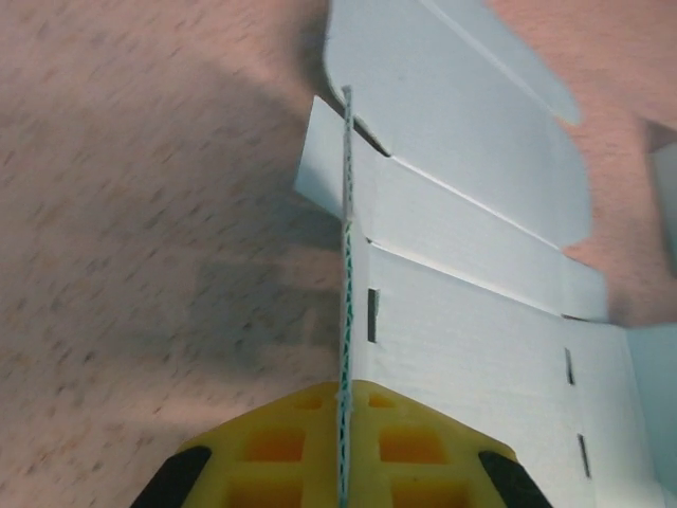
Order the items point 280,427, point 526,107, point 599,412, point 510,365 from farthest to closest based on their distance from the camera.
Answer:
point 526,107, point 599,412, point 510,365, point 280,427

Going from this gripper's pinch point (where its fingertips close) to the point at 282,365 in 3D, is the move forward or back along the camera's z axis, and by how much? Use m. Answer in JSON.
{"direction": "forward", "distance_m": 0.069}

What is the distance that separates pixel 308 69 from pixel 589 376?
0.745ft

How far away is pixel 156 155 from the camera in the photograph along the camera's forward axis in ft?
0.517

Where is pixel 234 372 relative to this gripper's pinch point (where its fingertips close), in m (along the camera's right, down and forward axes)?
(-0.040, 0.010, 0.060)

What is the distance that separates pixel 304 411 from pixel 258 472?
1.9cm

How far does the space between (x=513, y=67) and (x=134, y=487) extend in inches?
11.72

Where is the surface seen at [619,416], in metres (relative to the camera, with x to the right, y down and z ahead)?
(0.163, 0.095, 0.237)

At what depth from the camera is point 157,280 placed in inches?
5.83

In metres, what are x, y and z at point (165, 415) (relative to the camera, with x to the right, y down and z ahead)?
(-0.059, 0.055, 0.140)

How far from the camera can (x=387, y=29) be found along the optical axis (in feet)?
0.691

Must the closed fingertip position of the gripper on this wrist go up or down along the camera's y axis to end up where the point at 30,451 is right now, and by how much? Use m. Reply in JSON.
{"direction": "down", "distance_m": 0.025}

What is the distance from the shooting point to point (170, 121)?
16.3 cm

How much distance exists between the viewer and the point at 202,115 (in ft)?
0.558

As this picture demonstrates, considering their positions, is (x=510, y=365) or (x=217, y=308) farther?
(x=510, y=365)

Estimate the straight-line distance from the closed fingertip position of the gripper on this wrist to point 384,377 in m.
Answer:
0.067

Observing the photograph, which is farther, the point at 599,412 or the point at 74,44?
the point at 599,412

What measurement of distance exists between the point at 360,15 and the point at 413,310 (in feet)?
0.480

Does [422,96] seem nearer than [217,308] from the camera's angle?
No

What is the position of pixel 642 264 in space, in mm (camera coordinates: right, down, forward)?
(220, 8, 295)

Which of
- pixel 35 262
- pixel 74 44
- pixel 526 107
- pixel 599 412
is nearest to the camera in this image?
pixel 35 262

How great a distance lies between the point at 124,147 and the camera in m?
0.153

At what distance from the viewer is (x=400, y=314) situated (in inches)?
6.67

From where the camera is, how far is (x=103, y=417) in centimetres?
13.2

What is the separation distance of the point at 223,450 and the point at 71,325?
10.0 cm

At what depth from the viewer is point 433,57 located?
22.4 cm

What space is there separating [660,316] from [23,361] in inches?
14.41
